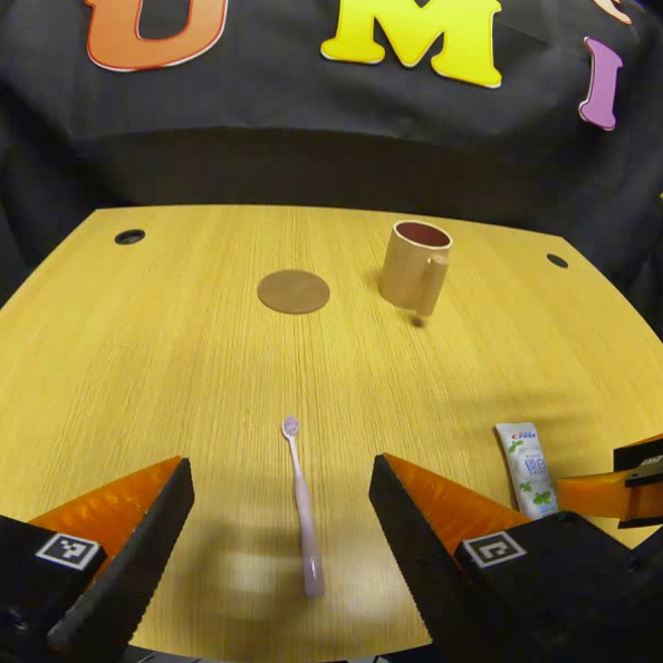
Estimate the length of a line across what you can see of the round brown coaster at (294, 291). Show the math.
Real size ≈ 8.1 cm
Edge pixels: (257, 291), (329, 291)
Apparent size = 329 − 257 = 72 px
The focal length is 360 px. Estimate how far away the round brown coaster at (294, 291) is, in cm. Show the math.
Depth = focal length × real size / apparent size = 360 × 8.1 / 72 = 40.5 cm
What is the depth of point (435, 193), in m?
0.559
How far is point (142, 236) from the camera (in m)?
0.484
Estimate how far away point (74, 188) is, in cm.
56.2
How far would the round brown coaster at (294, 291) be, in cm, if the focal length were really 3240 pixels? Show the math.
Depth = focal length × real size / apparent size = 3240 × 8.1 / 72 = 364.5 cm
